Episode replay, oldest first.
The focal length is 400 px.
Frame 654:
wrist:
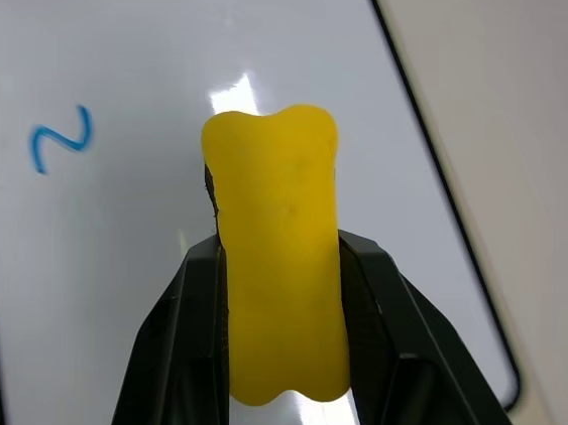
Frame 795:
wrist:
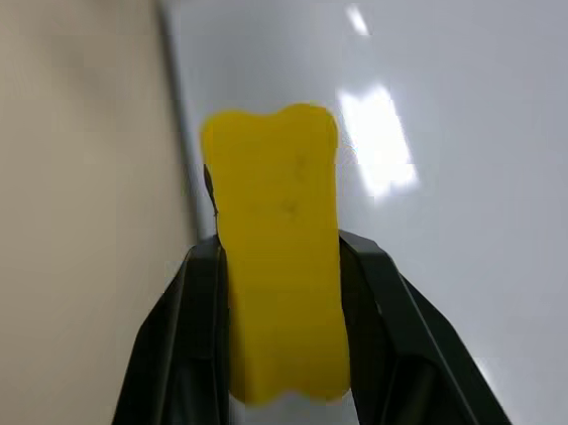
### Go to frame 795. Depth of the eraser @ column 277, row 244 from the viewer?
8.4 centimetres

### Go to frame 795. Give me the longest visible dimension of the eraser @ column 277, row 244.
6.1 centimetres

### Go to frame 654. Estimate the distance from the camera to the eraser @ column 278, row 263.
8.4 centimetres

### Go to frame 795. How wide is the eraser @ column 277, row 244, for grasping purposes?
2.4 centimetres

